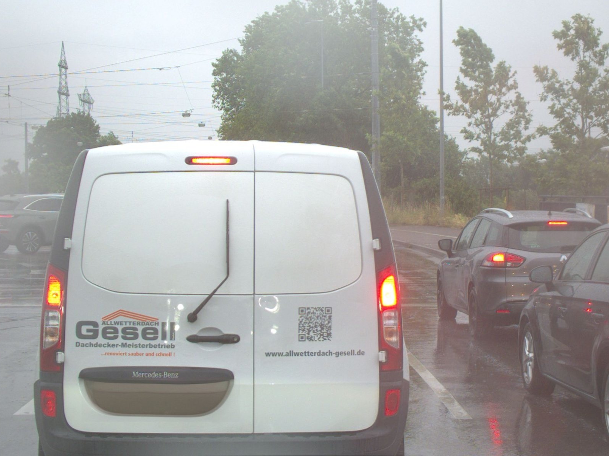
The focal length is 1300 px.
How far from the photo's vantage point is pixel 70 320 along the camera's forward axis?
5791mm

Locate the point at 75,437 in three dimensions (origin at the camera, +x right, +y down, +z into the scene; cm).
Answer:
(-100, 91, 572)

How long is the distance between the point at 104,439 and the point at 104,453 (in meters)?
0.08

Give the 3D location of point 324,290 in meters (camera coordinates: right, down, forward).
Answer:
(0.09, 0.27, 5.78)

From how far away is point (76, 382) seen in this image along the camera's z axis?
18.9 ft

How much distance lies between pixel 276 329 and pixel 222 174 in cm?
91

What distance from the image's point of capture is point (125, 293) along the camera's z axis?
5774mm

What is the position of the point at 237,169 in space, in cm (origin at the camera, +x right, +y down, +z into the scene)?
(-30, -26, 582)

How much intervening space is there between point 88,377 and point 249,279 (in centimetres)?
83

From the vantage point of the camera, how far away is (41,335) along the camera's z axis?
19.2 ft

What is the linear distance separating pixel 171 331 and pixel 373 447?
105 cm

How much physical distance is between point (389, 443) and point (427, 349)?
0.46 m

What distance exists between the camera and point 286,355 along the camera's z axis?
578cm

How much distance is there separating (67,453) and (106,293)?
0.72 meters

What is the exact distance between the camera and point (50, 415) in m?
5.77

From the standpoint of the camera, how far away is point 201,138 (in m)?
5.78

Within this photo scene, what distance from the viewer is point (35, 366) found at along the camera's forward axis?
5.67 metres

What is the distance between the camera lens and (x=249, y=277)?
5.75 meters
